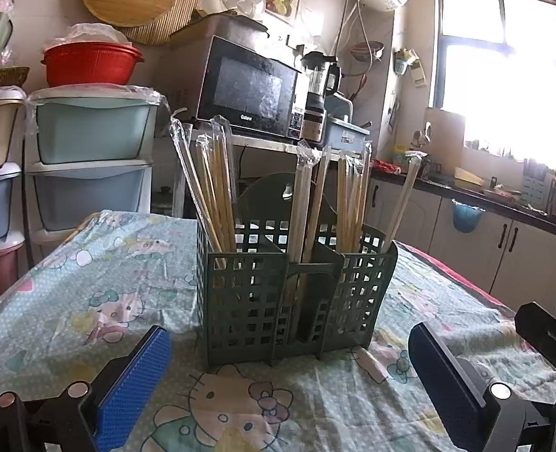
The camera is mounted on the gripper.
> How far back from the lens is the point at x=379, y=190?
158.2 centimeters
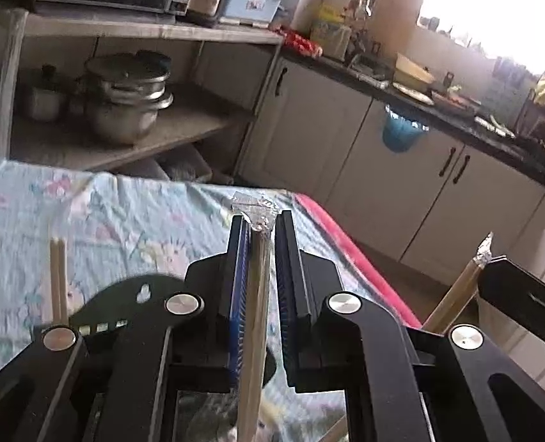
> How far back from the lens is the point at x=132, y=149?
100.0 centimeters
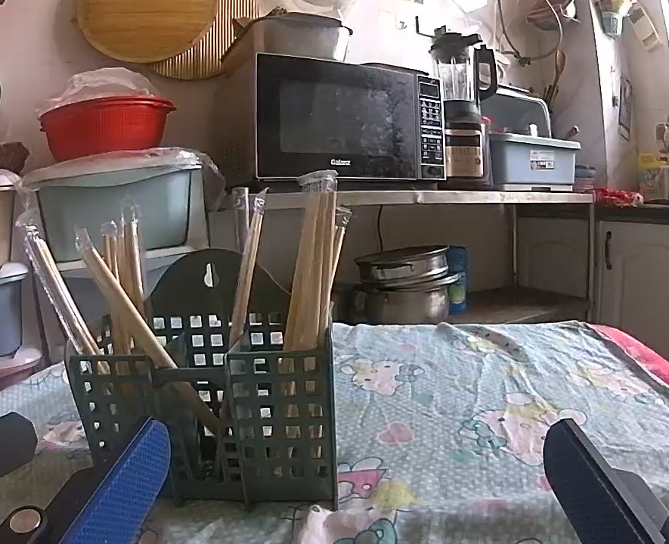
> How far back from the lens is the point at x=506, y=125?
138.9 centimeters
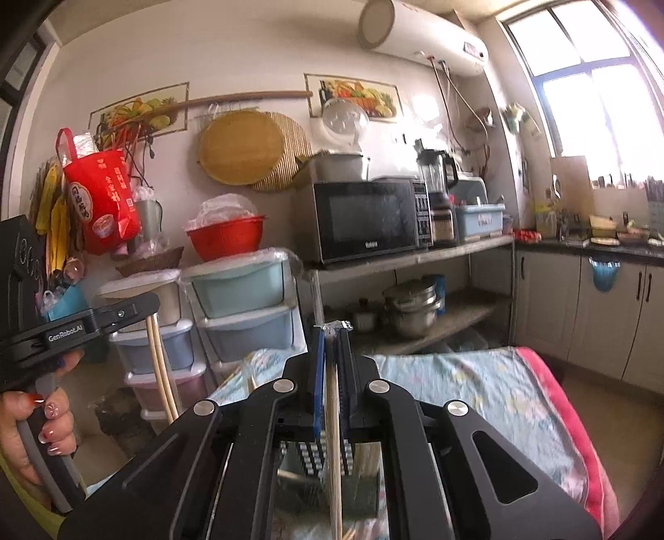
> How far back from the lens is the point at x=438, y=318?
113.7 centimeters
